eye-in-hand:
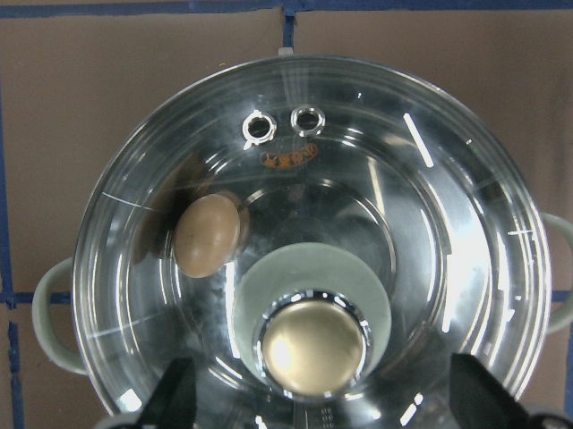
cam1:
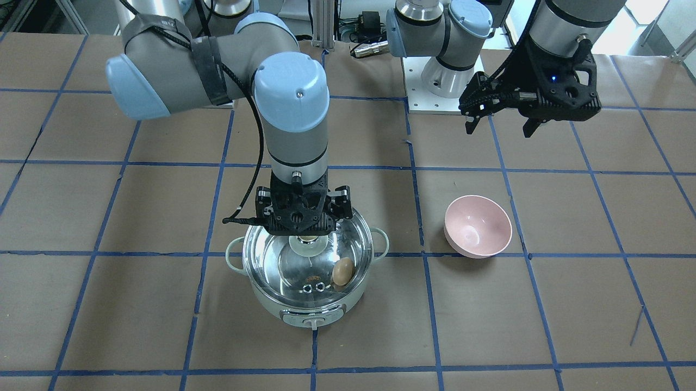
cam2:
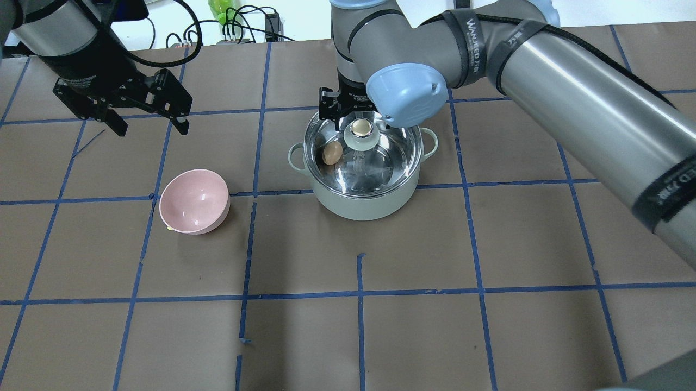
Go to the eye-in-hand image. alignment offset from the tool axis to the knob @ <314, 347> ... 3 millimetres to the left, 12 millimetres up
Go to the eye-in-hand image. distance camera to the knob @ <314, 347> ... 148 millimetres
